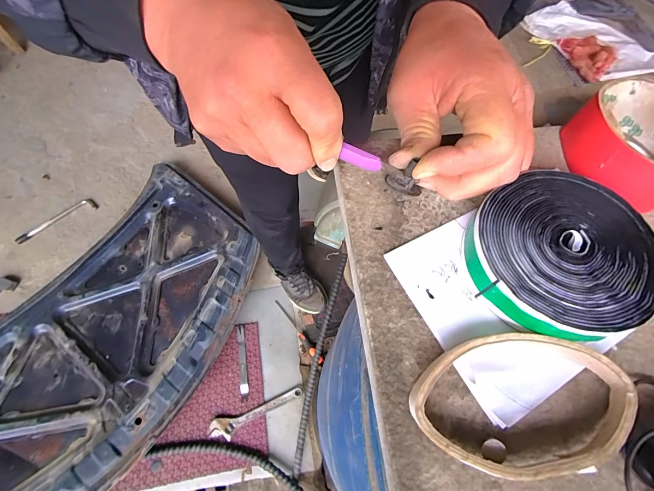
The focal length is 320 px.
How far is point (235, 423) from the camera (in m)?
0.95
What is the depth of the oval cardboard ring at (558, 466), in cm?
15.7
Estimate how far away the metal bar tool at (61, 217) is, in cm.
127.4
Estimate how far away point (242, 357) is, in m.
1.04
